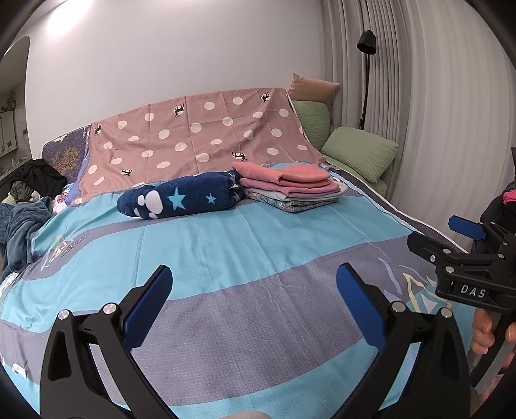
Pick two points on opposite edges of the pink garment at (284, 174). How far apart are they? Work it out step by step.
Real size ≈ 25.4 cm
Endpoints: (239, 173), (329, 176)
Apparent size = √((329 - 239)² + (176 - 173)²) = 90 px
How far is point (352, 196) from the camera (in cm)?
64.2
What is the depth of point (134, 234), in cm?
41.1
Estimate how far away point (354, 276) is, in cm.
8.8
